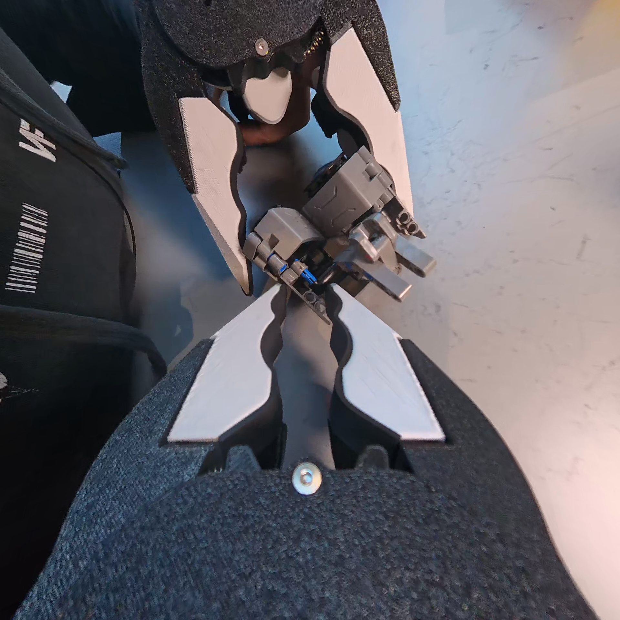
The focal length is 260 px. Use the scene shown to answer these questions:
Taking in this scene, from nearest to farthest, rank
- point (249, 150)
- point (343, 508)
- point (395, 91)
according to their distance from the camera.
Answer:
point (343, 508), point (395, 91), point (249, 150)

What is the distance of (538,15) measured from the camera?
20.0 centimetres

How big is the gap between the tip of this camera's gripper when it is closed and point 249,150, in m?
0.147

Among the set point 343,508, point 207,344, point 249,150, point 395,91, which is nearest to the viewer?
point 343,508

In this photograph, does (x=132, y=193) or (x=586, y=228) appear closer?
(x=586, y=228)

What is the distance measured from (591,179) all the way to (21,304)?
0.315 meters

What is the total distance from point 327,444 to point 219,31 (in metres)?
0.204

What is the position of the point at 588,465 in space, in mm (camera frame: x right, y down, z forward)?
(132, 74, 124)

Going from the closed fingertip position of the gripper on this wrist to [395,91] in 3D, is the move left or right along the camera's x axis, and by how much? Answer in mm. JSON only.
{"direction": "right", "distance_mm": 43}

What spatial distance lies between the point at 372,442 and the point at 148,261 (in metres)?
0.214

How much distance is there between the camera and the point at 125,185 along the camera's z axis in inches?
9.34

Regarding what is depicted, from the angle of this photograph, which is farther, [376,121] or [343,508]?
[376,121]

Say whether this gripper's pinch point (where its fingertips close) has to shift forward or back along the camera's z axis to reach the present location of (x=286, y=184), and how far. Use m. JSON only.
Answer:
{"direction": "forward", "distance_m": 0.050}

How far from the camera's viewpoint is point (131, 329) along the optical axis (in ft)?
0.479

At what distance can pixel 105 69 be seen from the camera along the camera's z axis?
22.8 centimetres

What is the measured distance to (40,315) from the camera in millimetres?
117

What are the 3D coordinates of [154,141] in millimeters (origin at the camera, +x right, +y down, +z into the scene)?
(-148, -160, 247)

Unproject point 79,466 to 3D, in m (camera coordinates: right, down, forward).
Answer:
(-0.127, 0.087, 0.144)

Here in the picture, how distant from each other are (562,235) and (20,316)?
0.923ft

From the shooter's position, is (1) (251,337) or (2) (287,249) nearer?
(1) (251,337)

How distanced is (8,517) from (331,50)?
0.254 meters

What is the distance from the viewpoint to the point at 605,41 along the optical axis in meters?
0.183

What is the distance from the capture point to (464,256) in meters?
0.162

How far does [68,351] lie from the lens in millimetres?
125

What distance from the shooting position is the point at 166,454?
59 millimetres

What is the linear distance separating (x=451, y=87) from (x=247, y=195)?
176 mm

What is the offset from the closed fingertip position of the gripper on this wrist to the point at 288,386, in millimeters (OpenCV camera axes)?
(-13, 61, 8)
